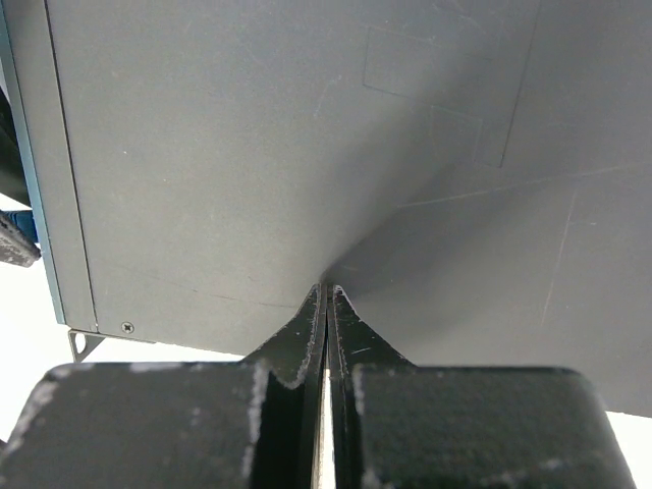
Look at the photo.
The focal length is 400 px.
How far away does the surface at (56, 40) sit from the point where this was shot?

0.127 m.

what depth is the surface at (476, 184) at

The surface at (476, 184) sits about 0.130 m away.

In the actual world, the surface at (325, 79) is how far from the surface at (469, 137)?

0.048 m or so.

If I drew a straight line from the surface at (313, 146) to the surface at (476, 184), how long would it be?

Straight line: 0.055 m.

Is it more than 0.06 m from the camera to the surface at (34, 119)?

Yes.

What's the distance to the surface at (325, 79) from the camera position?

It's about 0.123 m away.

